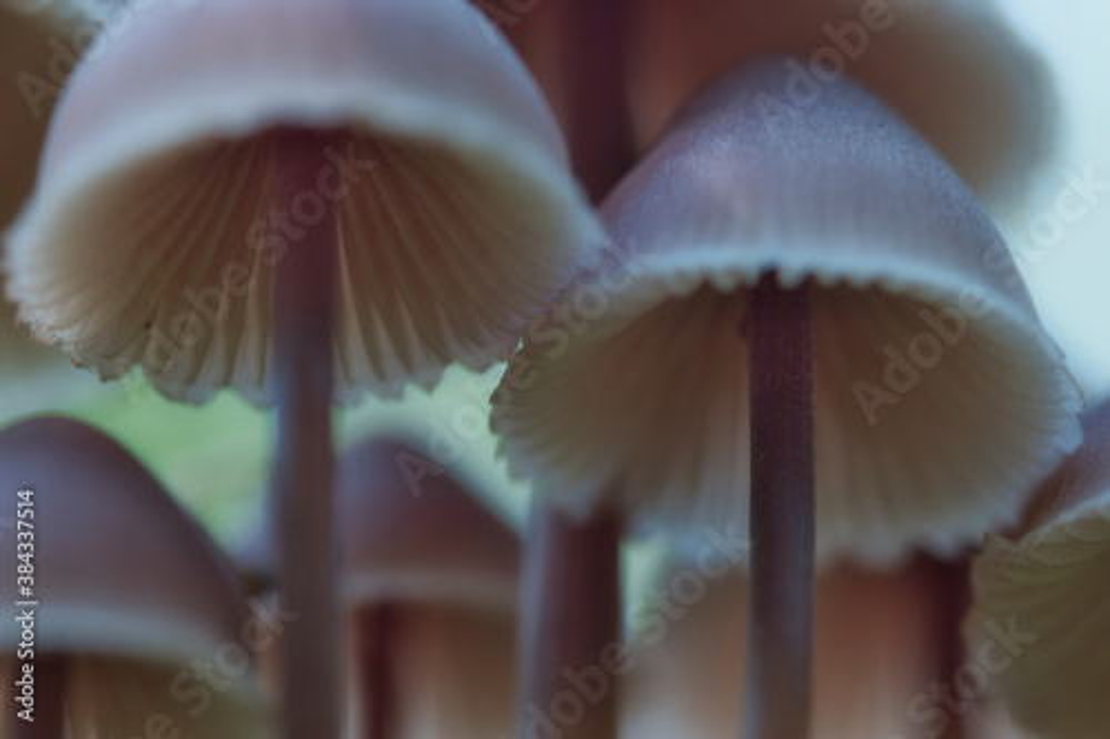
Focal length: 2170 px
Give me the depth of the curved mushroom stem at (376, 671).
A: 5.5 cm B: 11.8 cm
B: 11.8 cm

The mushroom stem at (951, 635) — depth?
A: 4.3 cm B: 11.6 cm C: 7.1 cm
B: 11.6 cm

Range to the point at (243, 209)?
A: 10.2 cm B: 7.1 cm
A: 10.2 cm

